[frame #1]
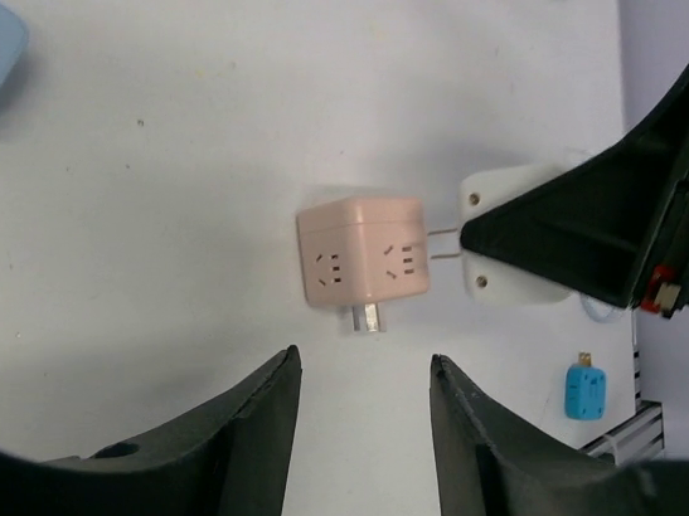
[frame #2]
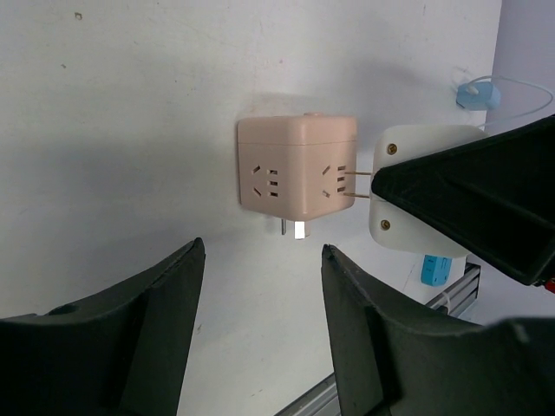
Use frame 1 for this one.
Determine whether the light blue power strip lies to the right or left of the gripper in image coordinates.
left

